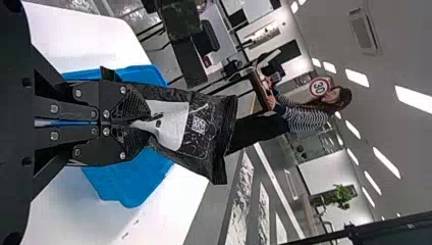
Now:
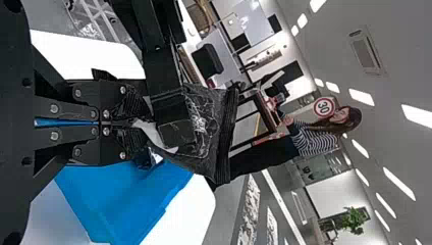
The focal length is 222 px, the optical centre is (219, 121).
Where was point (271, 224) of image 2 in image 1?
[263, 198]
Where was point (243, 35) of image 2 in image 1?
[241, 11]
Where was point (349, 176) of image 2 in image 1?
[341, 155]
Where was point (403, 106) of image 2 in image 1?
[397, 87]
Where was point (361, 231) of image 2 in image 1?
[347, 206]
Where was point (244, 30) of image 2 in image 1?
[242, 5]
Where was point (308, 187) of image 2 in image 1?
[300, 165]
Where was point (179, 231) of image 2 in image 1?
[177, 196]
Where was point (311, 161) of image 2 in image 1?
[304, 141]
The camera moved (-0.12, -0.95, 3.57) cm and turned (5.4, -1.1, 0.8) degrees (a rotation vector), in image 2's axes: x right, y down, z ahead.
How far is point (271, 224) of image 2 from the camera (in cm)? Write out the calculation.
Same point in image 1: (263, 198)
Lens distortion: small
Corrected for the turn = (263, 198) rotated by (-5.4, 1.1, -0.8) degrees = (271, 222)
Parallax in y = 222 − 224 = -2 px, too small to triangulate
Depth ≈ 379.1 cm
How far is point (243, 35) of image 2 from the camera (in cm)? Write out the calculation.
Same point in image 1: (241, 11)
Lens distortion: small
Corrected for the turn = (241, 11) rotated by (-5.4, 1.1, -0.8) degrees = (243, 35)
Parallax in x = 243 − 243 = 0 px, too small to triangulate
Depth ≈ 659.0 cm
